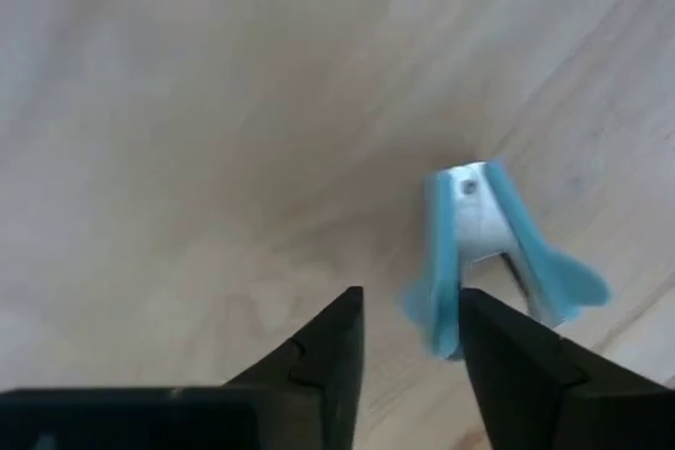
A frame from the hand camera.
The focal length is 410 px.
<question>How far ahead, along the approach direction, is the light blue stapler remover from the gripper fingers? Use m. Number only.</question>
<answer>0.010</answer>
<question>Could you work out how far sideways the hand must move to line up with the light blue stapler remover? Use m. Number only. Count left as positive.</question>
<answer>-0.020</answer>
